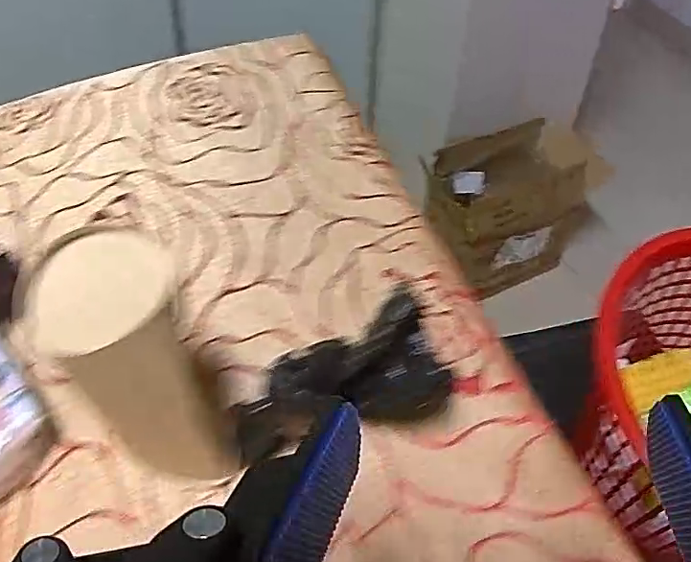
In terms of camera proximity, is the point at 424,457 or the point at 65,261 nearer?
the point at 65,261

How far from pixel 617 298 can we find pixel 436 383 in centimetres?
12.7

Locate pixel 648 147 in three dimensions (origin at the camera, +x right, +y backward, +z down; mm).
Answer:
(814, -1431, -371)

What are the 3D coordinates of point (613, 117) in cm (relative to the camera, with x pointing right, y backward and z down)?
(74.9, -151.2, -47.3)

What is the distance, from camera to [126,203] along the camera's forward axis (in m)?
0.313

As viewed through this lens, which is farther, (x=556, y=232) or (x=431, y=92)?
(x=556, y=232)

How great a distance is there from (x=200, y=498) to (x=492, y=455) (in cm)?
11.6

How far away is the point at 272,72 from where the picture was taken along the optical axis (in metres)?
0.395

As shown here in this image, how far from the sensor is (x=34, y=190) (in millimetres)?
323

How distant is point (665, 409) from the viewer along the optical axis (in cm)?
9.8

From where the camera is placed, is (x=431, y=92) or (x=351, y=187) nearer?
(x=351, y=187)

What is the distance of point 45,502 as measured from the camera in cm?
21.0

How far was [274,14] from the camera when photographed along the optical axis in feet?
3.166

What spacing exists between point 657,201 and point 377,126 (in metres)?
0.710

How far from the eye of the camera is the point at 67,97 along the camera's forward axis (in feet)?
1.247

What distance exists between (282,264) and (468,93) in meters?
0.755

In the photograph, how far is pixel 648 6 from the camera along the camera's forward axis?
1912 millimetres

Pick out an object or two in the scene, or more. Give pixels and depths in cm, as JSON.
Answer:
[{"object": "paper cup", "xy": [126, 338], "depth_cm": 16.1}, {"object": "open cardboard box", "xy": [510, 194], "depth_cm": 95.7}, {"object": "crumpled black wrapper", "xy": [357, 371], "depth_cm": 20.7}]
